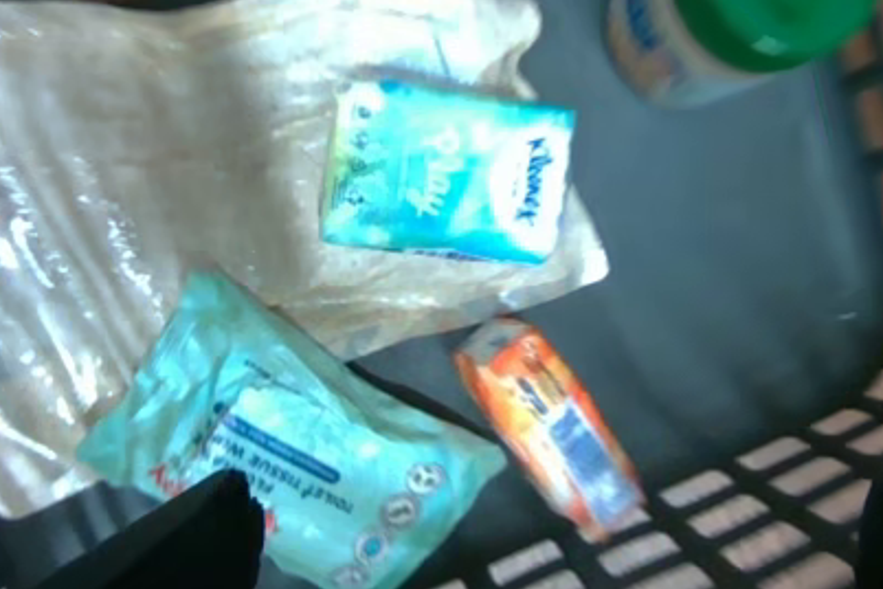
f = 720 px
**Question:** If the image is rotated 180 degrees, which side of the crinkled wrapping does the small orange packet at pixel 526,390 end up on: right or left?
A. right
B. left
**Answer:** B

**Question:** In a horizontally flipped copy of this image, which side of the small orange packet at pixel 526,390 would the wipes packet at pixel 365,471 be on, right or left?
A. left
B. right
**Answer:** B

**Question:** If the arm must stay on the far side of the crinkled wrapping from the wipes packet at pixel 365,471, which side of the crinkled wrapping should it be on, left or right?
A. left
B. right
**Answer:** A

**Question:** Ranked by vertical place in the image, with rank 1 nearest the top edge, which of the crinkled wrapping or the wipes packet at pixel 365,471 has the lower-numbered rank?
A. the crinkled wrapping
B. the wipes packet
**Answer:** A

